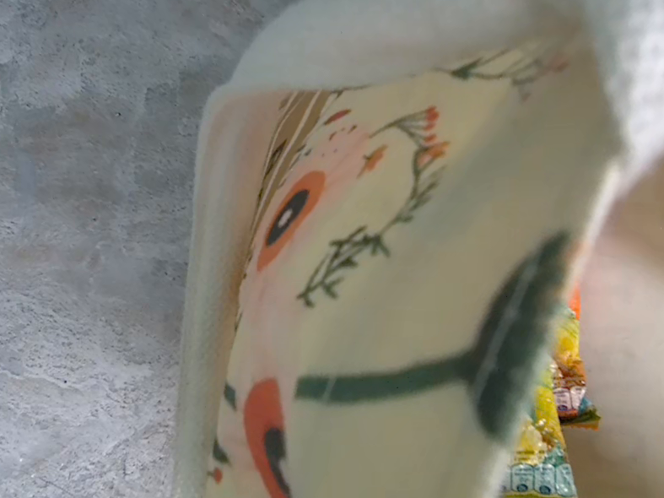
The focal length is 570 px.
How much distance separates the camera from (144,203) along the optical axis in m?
0.312

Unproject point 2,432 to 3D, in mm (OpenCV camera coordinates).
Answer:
(-156, 81, 266)

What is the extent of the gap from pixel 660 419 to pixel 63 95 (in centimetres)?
34.1

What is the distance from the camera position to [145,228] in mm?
310

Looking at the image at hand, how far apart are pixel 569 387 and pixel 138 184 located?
24.3 centimetres

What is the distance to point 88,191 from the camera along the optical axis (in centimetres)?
30.1

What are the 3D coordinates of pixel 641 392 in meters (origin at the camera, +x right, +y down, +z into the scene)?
(0.149, 0.064, 0.279)

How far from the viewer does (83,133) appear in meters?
0.306

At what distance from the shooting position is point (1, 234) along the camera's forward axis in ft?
0.923

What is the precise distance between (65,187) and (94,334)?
7.4cm

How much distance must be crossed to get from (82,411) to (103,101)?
0.156 meters

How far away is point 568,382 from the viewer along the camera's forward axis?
0.892ft

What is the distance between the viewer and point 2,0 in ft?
0.991

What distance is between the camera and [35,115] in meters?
0.298

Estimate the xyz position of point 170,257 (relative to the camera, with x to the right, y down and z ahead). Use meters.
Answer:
(-0.090, 0.004, 0.312)

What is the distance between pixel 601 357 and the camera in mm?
289

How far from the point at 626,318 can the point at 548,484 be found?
103 mm
